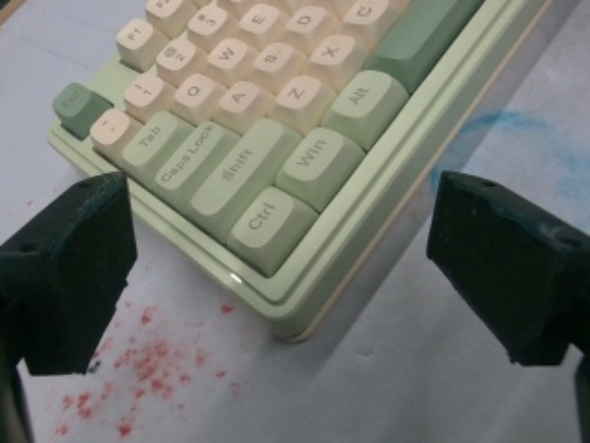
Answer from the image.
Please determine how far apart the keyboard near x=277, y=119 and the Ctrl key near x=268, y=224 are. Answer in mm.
About 40 mm.
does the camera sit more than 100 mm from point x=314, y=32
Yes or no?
Yes.
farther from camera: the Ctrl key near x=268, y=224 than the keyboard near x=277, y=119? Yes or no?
No.
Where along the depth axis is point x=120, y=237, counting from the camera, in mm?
About 90 mm.
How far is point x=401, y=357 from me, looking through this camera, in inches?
About 4.4 in.
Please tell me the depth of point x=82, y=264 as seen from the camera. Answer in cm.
About 7.3 cm.
